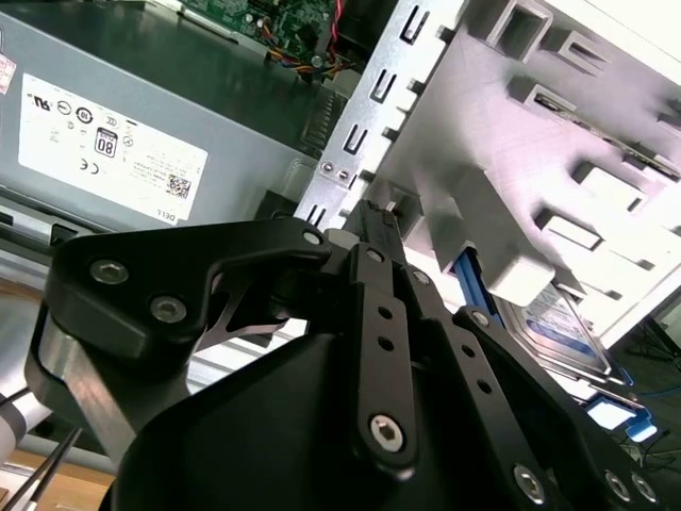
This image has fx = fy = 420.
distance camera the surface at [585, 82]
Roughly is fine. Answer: 0.30 metres.
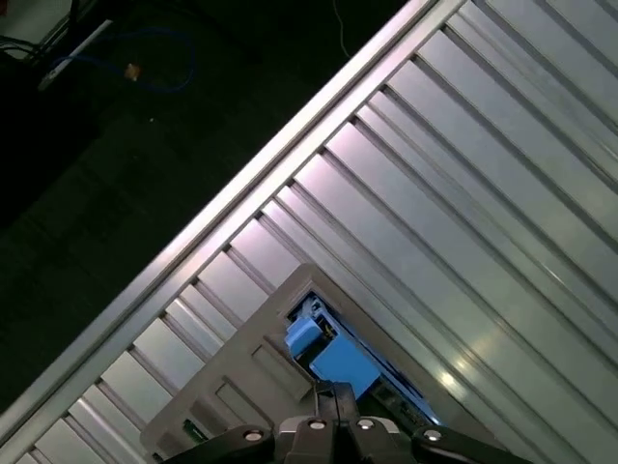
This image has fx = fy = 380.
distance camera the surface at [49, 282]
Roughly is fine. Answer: 1.10 metres.
